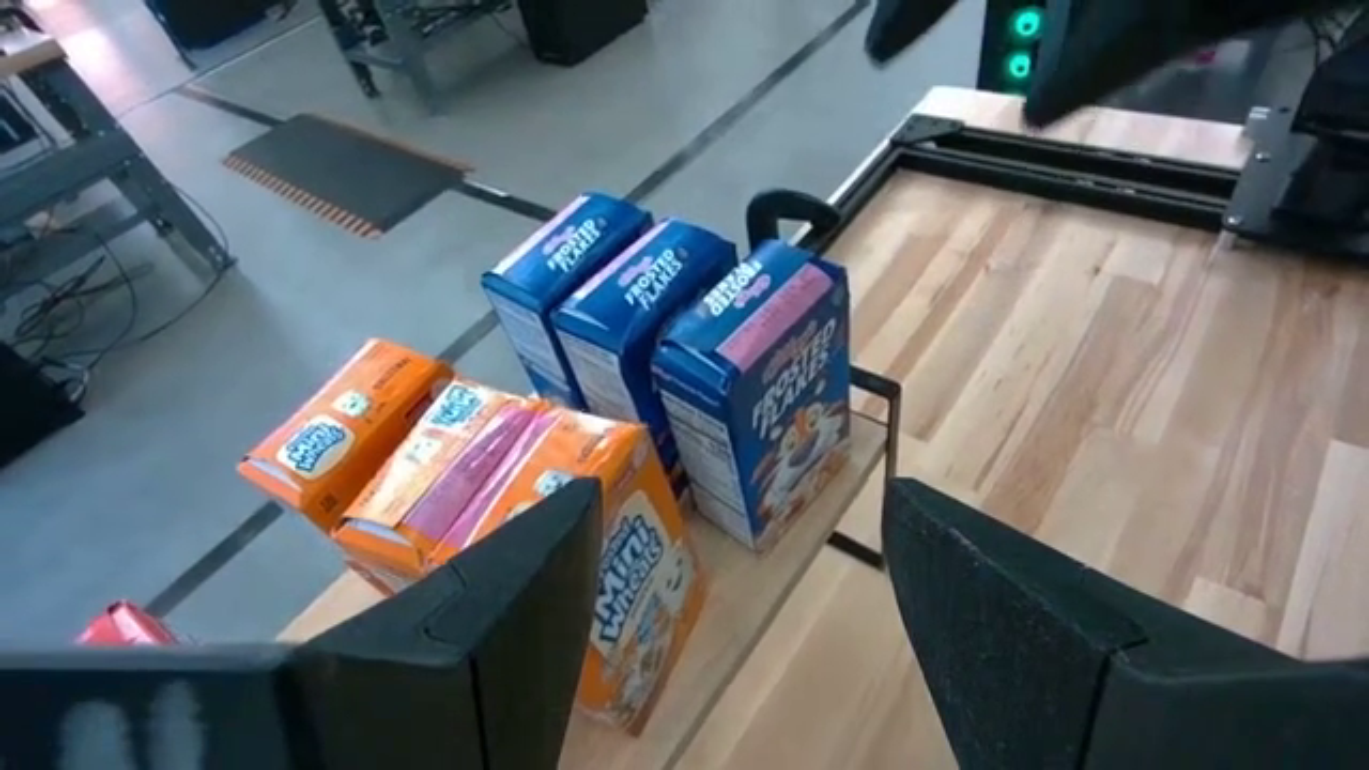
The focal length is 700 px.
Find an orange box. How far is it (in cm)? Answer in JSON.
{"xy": [321, 456], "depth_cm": 24.0}
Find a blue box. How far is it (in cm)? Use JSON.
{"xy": [602, 223], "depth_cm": 30.6}
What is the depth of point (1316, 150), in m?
0.560
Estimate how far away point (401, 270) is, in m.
2.445
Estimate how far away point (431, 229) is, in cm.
258.9
